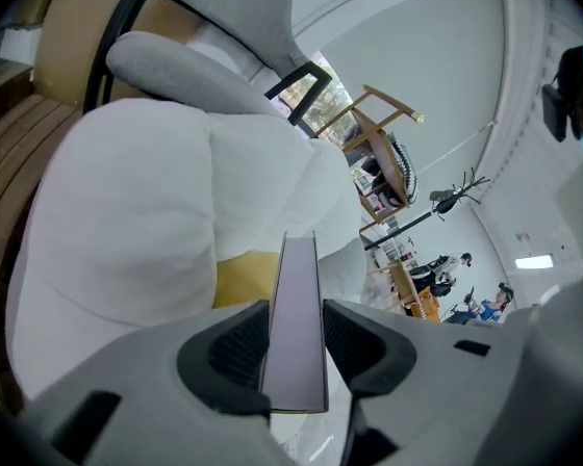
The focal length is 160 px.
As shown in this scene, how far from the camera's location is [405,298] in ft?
3.924

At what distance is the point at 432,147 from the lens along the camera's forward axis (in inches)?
45.77

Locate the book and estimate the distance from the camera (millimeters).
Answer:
(298,302), 105 millimeters

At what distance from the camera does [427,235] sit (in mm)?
3086

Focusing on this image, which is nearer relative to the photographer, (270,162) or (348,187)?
(270,162)

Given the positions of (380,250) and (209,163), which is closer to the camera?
(209,163)

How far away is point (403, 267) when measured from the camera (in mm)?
1195

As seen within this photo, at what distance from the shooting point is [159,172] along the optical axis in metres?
0.118

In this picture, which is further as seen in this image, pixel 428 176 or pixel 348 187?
pixel 428 176

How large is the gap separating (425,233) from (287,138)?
14.145ft

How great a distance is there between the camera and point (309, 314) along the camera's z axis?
0.099m

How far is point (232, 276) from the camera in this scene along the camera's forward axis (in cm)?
33.3

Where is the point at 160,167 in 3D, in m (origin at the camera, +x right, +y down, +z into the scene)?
(-0.124, -0.060, 0.117)

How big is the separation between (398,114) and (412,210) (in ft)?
9.198

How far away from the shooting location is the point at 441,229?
2861mm

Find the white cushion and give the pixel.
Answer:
(137,219)

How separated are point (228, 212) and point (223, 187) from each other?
50 millimetres

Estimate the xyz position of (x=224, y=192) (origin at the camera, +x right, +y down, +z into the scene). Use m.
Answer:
(-0.102, -0.060, 0.224)

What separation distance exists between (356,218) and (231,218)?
0.507m
